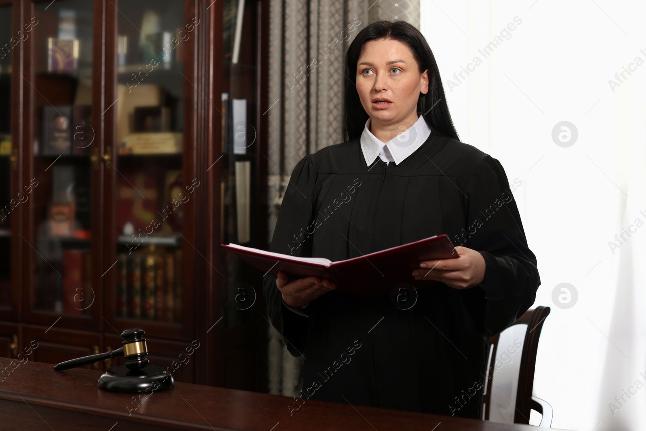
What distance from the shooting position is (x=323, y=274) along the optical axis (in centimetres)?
113

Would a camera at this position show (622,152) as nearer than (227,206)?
Yes

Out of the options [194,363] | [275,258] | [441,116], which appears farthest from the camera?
[194,363]

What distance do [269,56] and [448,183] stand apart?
1.45 metres

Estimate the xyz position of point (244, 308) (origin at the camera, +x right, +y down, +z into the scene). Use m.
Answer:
(-0.33, 0.40, 2.51)

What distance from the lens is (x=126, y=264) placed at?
98.5 inches

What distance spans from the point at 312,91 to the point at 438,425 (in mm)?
1786

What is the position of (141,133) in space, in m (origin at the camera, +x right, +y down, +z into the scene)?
(-0.77, -0.35, 2.46)

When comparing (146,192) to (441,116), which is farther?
(146,192)

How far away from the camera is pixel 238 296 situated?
2465mm

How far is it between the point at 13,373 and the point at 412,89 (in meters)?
1.08

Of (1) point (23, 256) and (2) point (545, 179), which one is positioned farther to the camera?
(1) point (23, 256)

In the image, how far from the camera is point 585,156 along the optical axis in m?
2.01

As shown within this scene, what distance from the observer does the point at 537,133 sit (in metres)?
2.07

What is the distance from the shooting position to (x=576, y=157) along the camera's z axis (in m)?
2.02

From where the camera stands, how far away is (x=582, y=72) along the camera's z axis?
2008 millimetres

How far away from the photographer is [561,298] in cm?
206

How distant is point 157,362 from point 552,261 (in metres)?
1.57

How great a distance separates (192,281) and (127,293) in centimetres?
35

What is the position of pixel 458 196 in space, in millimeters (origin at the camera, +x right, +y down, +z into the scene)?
(305, -44, 1324)

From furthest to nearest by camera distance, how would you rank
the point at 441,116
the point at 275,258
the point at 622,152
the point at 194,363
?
the point at 194,363, the point at 622,152, the point at 441,116, the point at 275,258

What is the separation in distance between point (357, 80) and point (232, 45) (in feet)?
3.67

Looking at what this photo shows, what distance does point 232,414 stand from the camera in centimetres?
100
